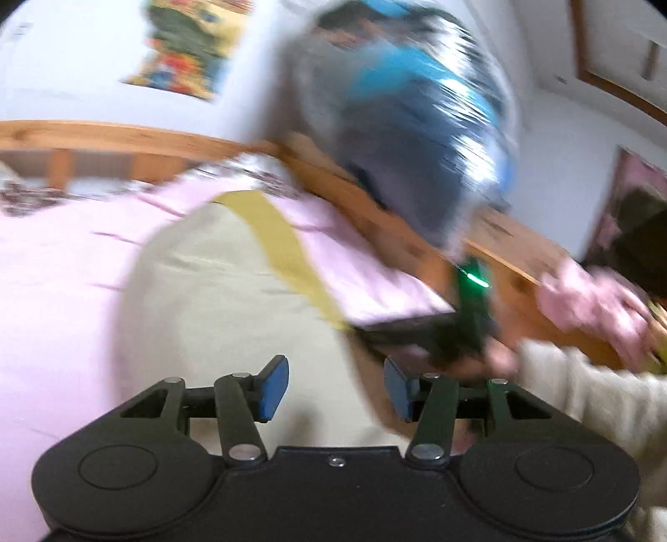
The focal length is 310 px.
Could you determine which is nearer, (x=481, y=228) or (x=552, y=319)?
(x=552, y=319)

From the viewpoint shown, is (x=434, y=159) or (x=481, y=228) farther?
(x=481, y=228)

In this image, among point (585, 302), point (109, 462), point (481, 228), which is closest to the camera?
point (109, 462)

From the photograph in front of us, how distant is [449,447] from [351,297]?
1.285ft

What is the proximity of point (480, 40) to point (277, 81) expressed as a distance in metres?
0.507

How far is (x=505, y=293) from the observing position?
1.469 feet

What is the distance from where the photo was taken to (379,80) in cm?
42.9

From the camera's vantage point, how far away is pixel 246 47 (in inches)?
21.91

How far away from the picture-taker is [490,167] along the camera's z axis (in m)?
0.392

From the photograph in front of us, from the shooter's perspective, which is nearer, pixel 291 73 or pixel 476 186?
pixel 476 186

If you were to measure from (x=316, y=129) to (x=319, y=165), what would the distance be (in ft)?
0.356

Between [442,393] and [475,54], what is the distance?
0.657 metres

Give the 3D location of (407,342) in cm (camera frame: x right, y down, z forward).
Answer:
(6.4, 5.1, 28.1)

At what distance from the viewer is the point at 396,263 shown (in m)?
0.572

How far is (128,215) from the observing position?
408mm

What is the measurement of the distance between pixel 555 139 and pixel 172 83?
2435mm

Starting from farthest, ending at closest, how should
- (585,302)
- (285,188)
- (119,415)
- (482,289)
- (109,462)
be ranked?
(285,188) → (585,302) → (482,289) → (119,415) → (109,462)

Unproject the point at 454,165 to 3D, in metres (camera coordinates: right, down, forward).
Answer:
(0.161, -0.168, 0.388)

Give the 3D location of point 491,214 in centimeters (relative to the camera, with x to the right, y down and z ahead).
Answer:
(25.7, -12.2, 46.7)

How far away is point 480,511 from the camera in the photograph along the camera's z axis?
0.039 metres

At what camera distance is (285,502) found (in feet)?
0.148

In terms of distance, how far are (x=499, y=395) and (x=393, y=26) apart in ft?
2.159

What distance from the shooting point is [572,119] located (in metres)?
1.590
